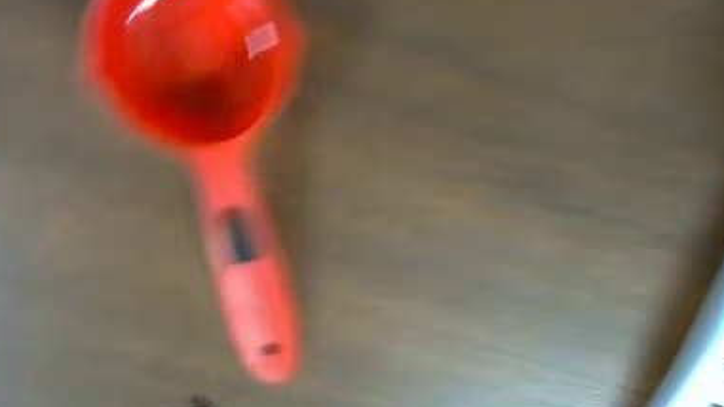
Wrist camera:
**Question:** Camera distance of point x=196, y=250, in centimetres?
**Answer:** 22.9 cm

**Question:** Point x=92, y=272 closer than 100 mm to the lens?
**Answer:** no

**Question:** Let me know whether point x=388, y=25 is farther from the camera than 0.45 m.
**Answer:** no

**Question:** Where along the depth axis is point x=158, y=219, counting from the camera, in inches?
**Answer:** 8.9 in

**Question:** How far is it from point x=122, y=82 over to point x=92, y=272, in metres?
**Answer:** 0.071 m

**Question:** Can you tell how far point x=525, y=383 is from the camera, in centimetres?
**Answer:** 25.1 cm

